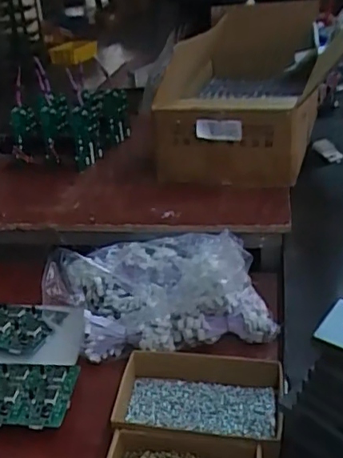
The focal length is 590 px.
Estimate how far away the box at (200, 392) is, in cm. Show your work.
Endpoints: (116, 396), (281, 414)
Real size ≈ 22.2 cm
Size in the image = √((281 − 116)² + (414 − 396)²) = 166 px
Distance from the camera = focal length × real size / size in the image = 590 × 22.2 / 166 = 78.9 cm
